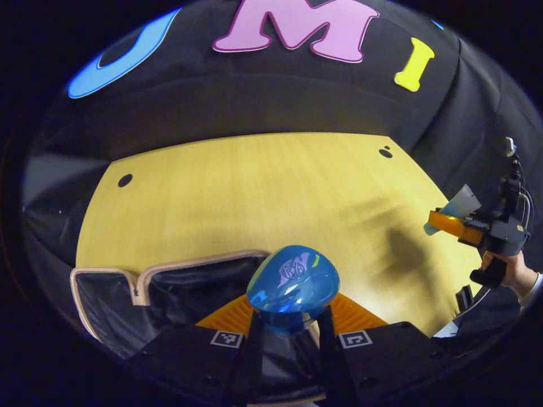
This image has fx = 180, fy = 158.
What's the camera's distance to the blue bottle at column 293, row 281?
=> Approximately 3.5 inches
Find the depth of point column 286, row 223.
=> Approximately 14.3 inches
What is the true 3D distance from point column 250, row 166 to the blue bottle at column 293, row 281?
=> Approximately 16.5 inches
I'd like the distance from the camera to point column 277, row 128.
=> Approximately 20.7 inches
